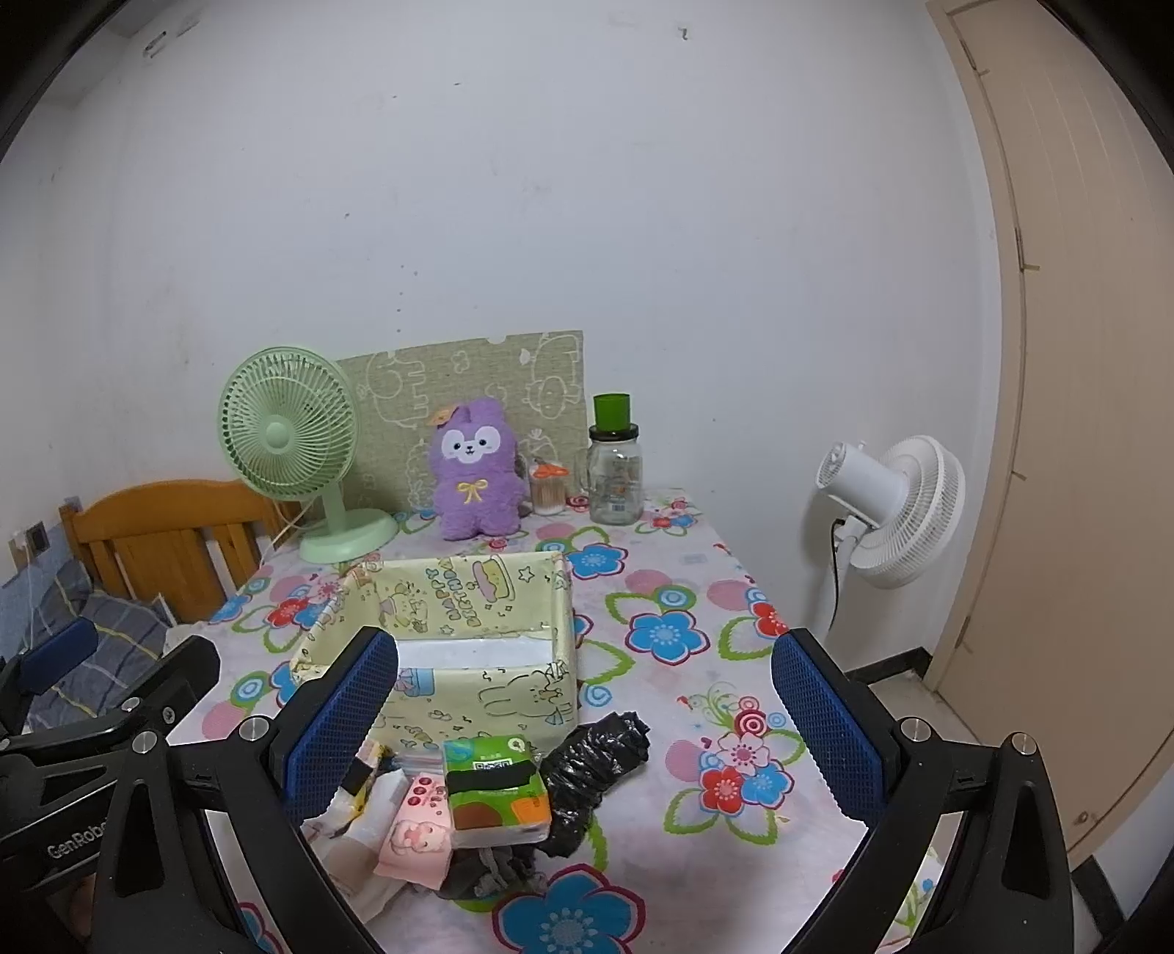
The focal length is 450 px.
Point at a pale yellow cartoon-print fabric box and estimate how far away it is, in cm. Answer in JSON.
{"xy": [483, 630], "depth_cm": 40.1}
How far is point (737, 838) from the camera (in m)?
0.212
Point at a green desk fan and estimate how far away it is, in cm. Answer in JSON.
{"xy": [287, 415], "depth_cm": 47.1}
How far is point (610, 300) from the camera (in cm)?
67.4
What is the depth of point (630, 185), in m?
0.603
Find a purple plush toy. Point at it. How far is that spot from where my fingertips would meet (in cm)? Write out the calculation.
Where the fingertips would meet: at (586, 627), depth ≈ 12.9 cm
Purple plush toy: at (478, 494), depth ≈ 62.7 cm
Forward = object depth - fingertip depth = 62.7 - 12.9 = 49.8 cm
Right of the fingertips ≈ -14.8 cm
Down from the fingertips ≈ -4.8 cm
Straight-line distance = √(forward² + right² + down²) = √(49.8² + (-14.8)² + (-4.8)²) = 52.2 cm
